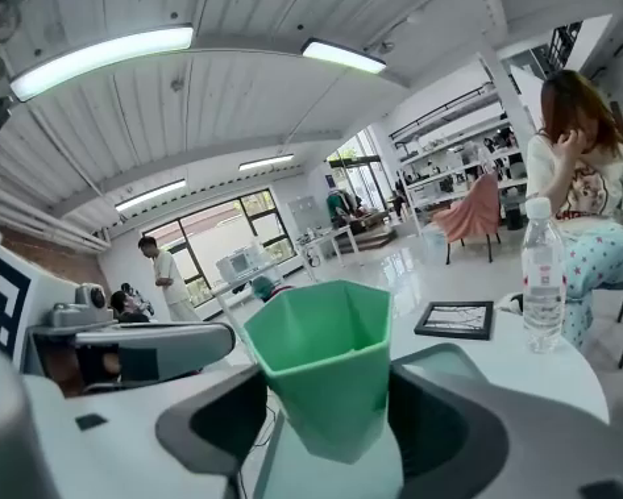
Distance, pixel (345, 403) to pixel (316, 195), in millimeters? 5562 mm
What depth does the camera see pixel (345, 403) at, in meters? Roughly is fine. 0.06 m
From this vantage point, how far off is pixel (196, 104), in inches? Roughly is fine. 76 in
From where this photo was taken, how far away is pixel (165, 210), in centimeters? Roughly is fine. 389 cm
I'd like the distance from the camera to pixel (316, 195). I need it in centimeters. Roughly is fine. 541 cm
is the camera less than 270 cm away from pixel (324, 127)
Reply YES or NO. NO
